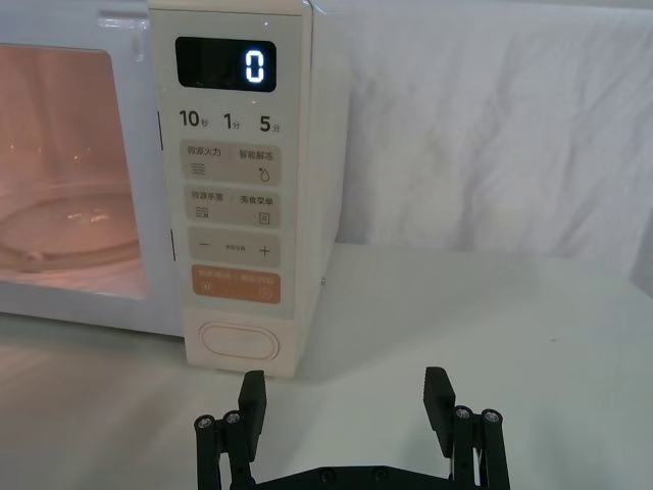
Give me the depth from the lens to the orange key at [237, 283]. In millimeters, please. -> 259 millimeters
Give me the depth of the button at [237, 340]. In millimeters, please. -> 279 millimeters
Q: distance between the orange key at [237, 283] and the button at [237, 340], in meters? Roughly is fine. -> 0.05 meters
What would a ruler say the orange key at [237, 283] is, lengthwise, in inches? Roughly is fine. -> 2 inches
